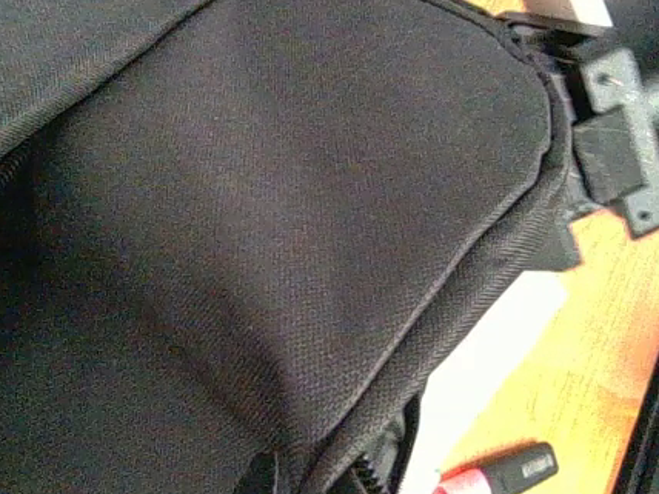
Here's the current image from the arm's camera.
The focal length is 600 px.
> Measure the surface at (304, 371) to the surface at (572, 477), straight line.
41.9 centimetres
> Measure the surface at (424, 347) to the surface at (587, 316), straight line.
45.8 centimetres
> Measure the surface at (119, 459) to the surface at (627, 88), straight line.
16.5 centimetres
> How far is the surface at (304, 371) from where the picture was taken?
9.4 centimetres
> Please report the distance between the lens and the surface at (424, 347).
9.3 centimetres
> please estimate depth for the surface at (119, 459)
12.8 centimetres
> The surface at (627, 88) vs the surface at (351, 448): how much deeper into the scene is the first?
9.2 centimetres
